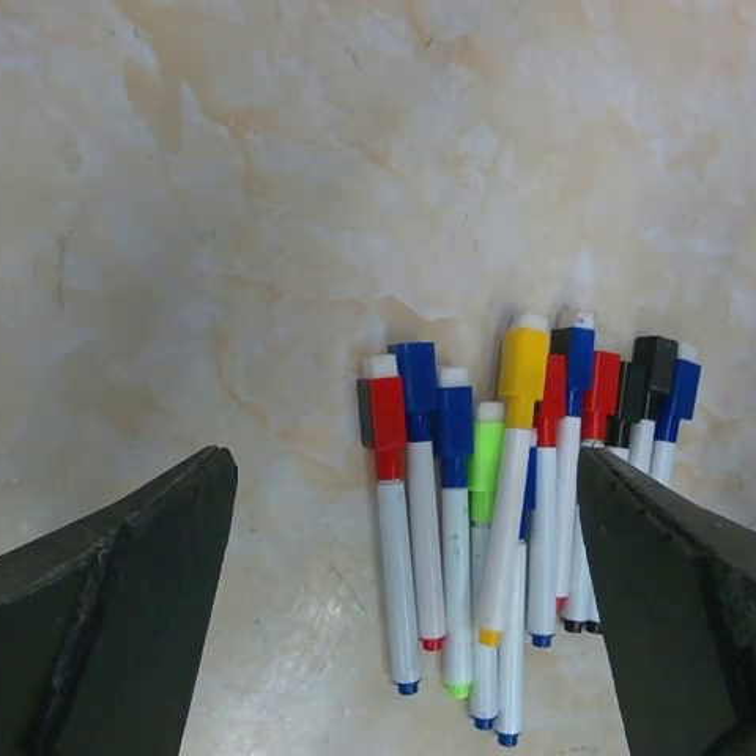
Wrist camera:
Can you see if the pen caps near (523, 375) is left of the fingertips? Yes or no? no
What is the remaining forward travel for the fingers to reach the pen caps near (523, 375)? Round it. 7cm
